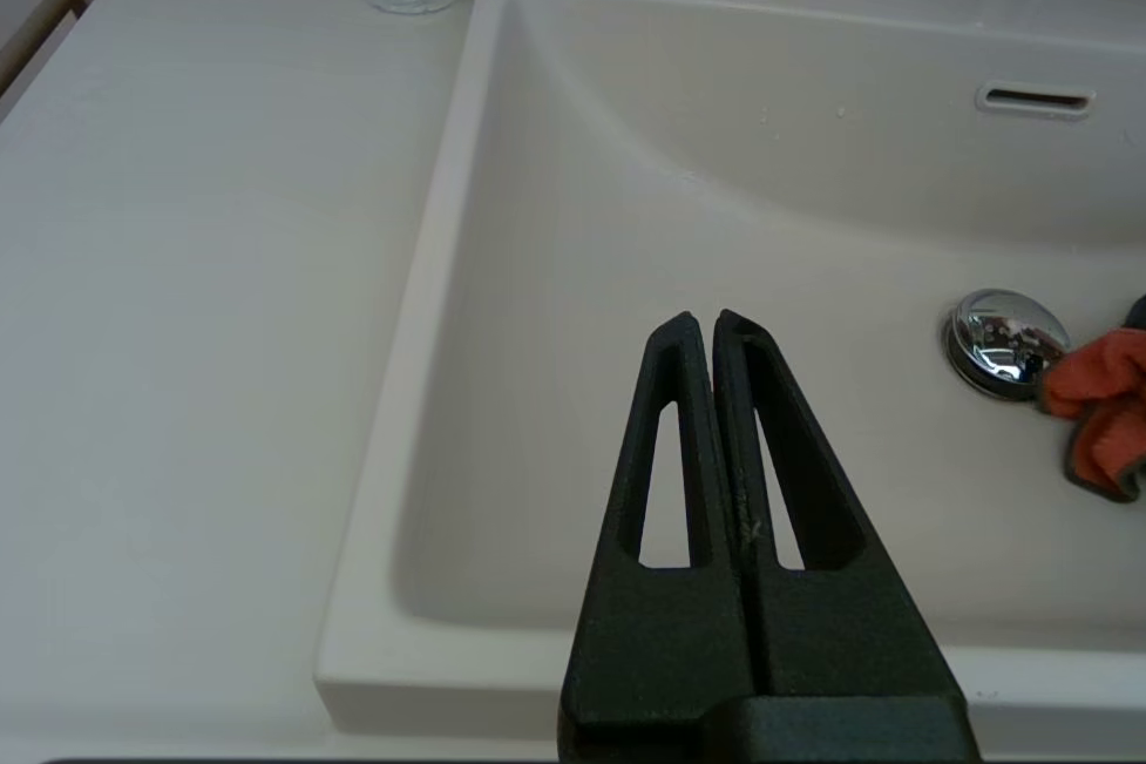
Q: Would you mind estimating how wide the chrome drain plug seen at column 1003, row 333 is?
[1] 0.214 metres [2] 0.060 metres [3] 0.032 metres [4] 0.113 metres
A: [2] 0.060 metres
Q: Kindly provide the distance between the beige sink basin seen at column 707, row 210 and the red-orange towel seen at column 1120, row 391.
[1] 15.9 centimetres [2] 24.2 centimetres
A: [2] 24.2 centimetres
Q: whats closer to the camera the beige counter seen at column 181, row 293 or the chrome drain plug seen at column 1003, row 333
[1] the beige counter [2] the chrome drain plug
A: [1] the beige counter
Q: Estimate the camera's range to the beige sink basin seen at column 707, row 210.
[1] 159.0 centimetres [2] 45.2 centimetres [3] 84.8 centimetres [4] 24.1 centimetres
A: [2] 45.2 centimetres
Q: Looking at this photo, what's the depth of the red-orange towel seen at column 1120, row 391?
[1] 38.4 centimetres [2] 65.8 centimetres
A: [1] 38.4 centimetres
